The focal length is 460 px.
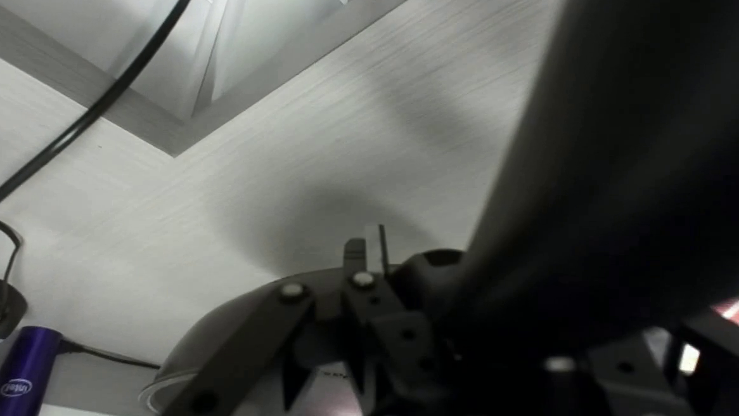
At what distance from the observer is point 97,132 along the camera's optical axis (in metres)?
0.34

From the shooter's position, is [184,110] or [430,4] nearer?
[430,4]

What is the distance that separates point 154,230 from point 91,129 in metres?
0.15

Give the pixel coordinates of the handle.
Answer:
(635, 130)

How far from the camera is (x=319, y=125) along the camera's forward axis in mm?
329

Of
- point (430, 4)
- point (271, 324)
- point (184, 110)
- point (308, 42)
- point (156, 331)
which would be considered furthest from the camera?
point (156, 331)

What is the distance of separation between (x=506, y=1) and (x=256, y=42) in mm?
365

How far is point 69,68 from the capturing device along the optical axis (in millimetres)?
319

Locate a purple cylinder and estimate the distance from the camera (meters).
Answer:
(19, 378), 0.731 meters

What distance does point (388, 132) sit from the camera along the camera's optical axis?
33.4 cm

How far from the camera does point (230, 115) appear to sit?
32.8 centimetres

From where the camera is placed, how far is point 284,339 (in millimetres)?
99

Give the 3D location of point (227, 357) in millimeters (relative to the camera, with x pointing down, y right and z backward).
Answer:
(30, -29, -94)

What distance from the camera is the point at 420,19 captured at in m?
0.26

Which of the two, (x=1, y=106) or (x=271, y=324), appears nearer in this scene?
(x=271, y=324)

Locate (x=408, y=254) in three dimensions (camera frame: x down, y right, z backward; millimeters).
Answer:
(49, 41, -491)

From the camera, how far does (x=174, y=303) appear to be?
24.93 inches

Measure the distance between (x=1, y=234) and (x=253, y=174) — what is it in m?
0.31

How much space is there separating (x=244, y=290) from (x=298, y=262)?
114 millimetres
